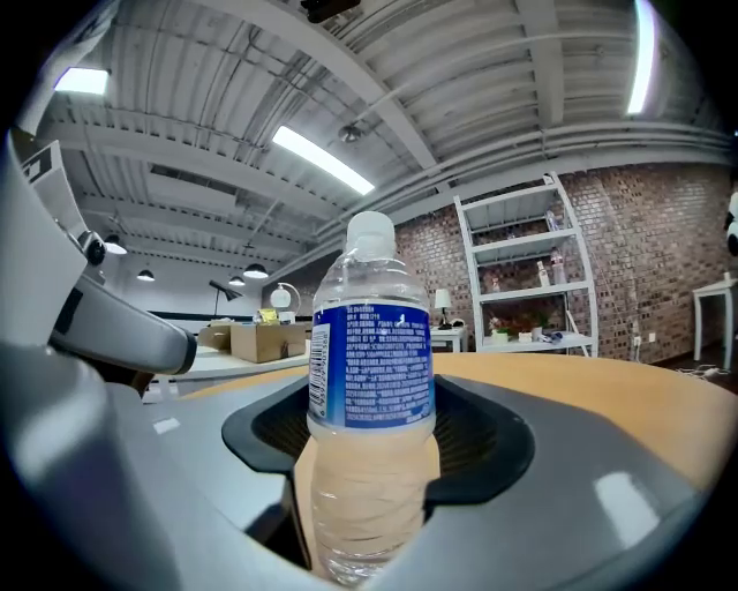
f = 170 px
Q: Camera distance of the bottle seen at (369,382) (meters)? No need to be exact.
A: 0.05
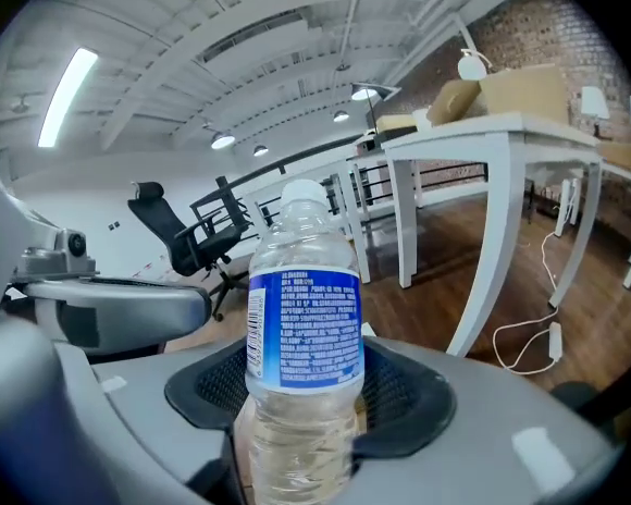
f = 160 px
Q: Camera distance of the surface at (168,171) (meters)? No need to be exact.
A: 2.53
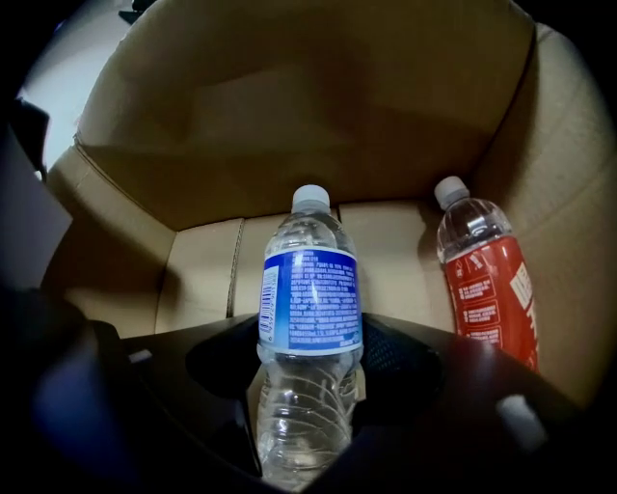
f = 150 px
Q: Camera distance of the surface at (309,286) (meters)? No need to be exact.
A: 0.06
